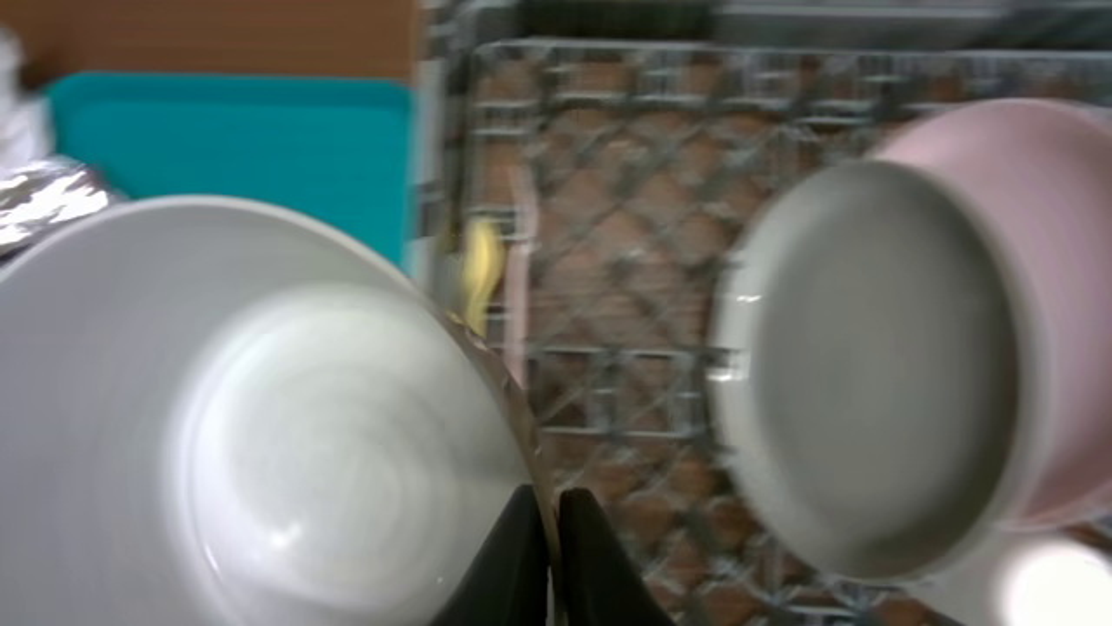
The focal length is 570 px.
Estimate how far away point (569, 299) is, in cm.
37.3
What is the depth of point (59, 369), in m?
0.113
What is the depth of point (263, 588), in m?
0.134
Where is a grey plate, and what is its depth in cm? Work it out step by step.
Pixel: (866, 388)
Opposite edges: (860, 162), (870, 579)
Apparent size = √((870 - 860)² + (579 - 162)²) = 417 px
Actual size ≈ 17.9 cm
Distance = focal length × actual size / apparent size = 570 × 17.9 / 417 = 24.5 cm
